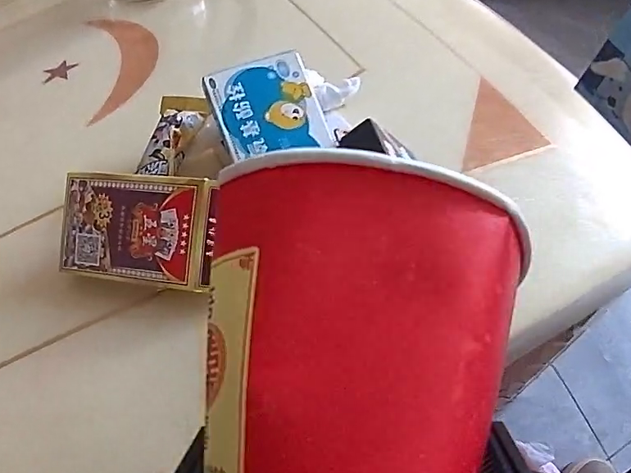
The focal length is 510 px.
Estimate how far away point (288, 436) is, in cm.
8.1
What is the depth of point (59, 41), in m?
0.40
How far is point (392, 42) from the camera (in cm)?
42.0
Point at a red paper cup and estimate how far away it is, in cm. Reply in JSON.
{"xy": [365, 277], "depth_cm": 8.5}
